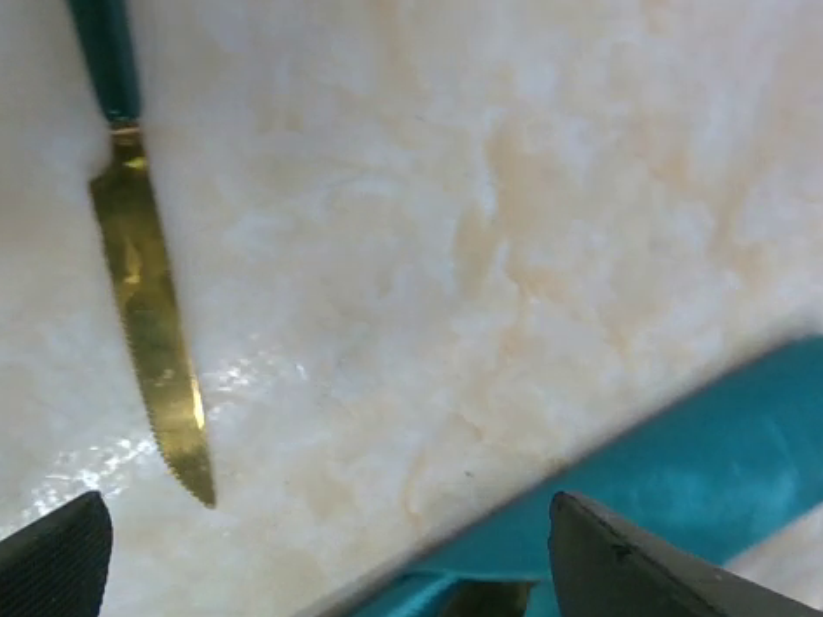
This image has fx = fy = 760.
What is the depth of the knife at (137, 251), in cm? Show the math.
True span ≈ 1.5 cm
Endpoints: (106, 258), (166, 246)
Span in pixels = √((166 - 106)² + (258 - 246)²) = 61 px
Distance = focal length · true span / span in pixels = 760 · 1.5 / 61 = 18.7 cm
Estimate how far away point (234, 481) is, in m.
0.237
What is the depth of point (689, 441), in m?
0.277
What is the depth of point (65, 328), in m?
0.198
